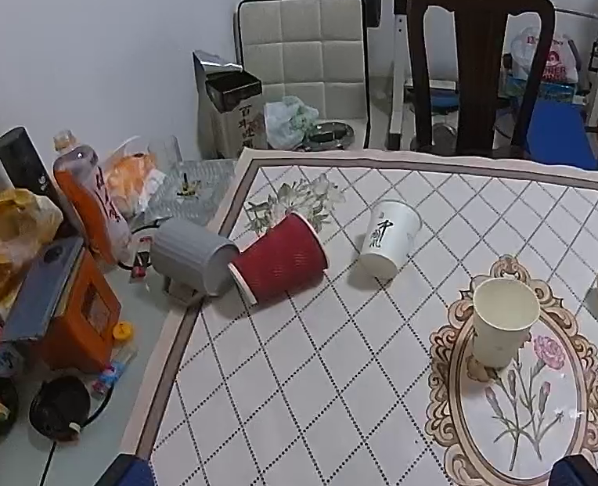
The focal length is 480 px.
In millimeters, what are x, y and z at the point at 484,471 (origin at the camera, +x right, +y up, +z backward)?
(188, -230, -423)

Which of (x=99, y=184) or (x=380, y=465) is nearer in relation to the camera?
(x=380, y=465)

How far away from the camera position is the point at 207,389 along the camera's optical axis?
542 millimetres

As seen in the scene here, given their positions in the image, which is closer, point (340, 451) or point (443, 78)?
point (340, 451)

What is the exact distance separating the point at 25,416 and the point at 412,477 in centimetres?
50.5

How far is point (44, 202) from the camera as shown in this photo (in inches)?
23.40

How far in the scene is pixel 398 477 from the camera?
1.430 ft

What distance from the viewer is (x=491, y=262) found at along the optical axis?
2.059ft

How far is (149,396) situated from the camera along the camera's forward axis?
0.55 meters

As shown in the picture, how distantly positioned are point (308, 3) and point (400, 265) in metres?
1.10

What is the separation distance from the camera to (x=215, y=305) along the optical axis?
635mm

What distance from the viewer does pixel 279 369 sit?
0.55 metres

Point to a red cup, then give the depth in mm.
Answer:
[279, 257], 595 mm

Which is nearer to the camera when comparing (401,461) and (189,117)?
(401,461)

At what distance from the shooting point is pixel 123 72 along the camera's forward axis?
905 mm

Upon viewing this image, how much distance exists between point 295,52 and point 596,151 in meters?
1.53

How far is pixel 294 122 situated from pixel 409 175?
705 mm

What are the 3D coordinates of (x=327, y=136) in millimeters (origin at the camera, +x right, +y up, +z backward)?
(82, 326, -1442)
